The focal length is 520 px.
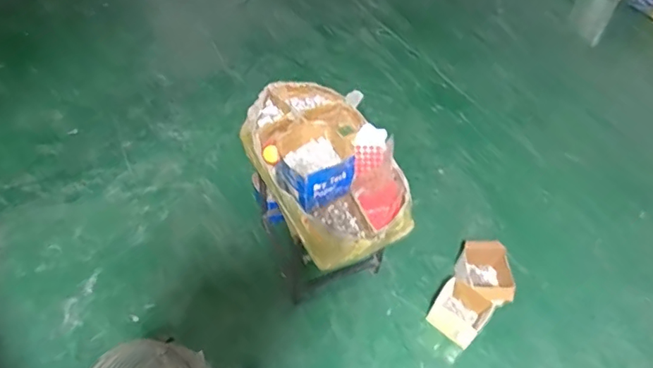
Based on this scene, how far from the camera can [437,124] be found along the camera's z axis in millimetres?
1928

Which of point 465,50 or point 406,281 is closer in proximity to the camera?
point 406,281

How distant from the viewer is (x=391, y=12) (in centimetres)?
232.9

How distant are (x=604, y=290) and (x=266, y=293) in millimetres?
1008

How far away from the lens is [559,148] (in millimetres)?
1820

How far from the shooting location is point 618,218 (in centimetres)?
165.4

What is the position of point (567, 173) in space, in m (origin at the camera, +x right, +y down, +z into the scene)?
(0.811, -0.037, 1.751)

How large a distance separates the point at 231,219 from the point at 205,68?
0.768m

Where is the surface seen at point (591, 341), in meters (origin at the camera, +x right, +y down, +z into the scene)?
(0.766, 0.456, 1.502)

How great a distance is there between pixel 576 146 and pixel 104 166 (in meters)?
1.624

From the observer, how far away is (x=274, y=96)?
54.53 inches

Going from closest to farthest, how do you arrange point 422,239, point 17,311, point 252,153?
point 252,153 < point 17,311 < point 422,239

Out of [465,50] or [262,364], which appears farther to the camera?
[465,50]

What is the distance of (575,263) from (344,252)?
90.0 cm

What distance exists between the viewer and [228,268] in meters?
1.506

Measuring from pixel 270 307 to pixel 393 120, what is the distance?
0.850 metres

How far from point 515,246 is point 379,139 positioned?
716 millimetres

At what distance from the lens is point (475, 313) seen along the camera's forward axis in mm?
1444

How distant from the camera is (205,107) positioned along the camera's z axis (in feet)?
6.421

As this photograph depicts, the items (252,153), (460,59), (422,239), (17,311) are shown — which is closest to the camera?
(252,153)

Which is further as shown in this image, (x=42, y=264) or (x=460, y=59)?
(x=460, y=59)

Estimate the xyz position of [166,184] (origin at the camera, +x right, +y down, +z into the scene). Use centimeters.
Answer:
(-53.1, 0.1, 171.7)

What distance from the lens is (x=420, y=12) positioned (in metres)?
2.318
